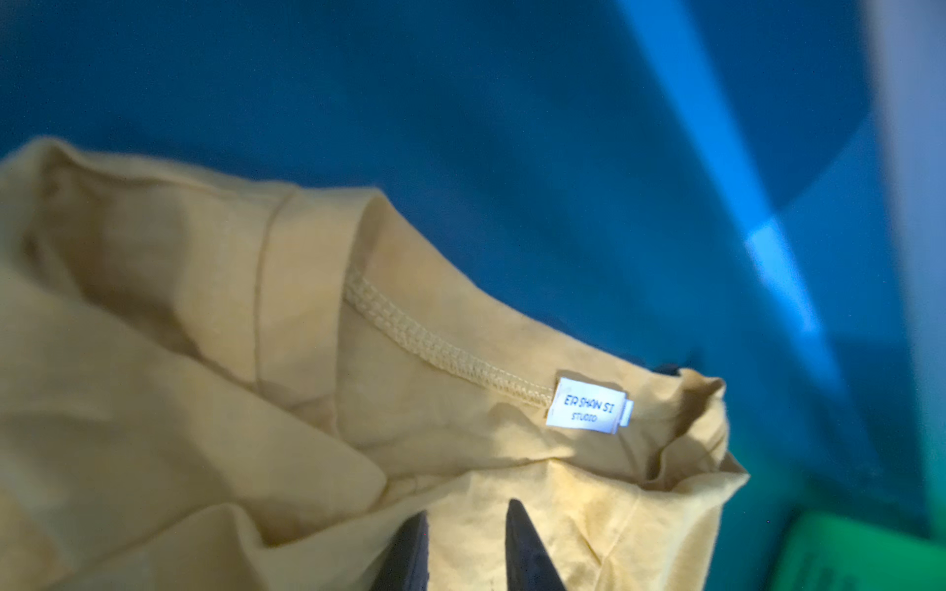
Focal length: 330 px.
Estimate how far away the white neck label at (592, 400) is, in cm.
13.1
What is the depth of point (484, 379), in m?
0.110
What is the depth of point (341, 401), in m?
0.086
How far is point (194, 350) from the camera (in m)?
0.069
